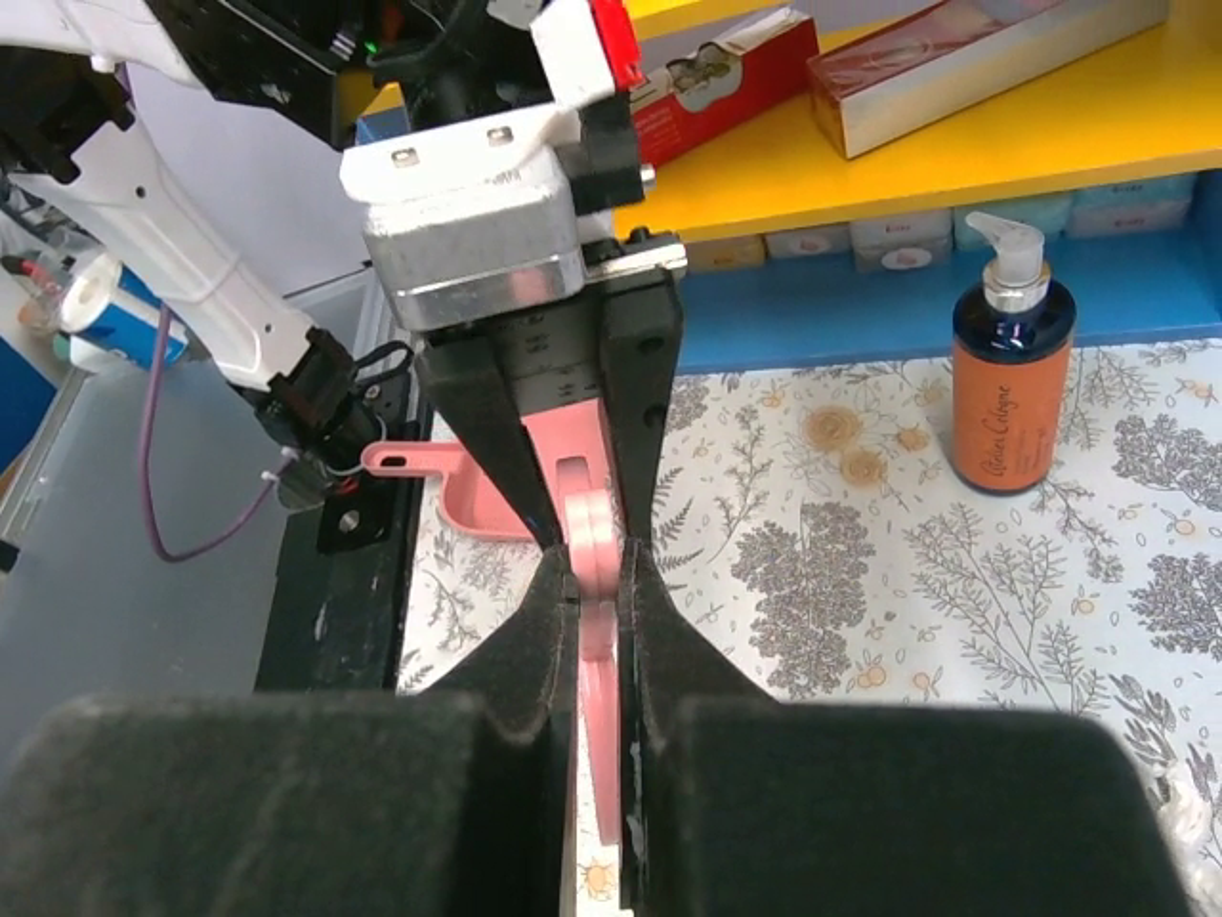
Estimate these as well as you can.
Input: How wide must the gripper open to fit around the orange pump bottle? Answer in a sentence.
Output: The orange pump bottle has a width of 5.4 cm.
Input: What is the direct line distance between the orange pump bottle near (1009, 392) and the brush handle near (600, 516)? Answer in a sentence.
Output: The estimated distance from the brush handle to the orange pump bottle is 31.7 cm.
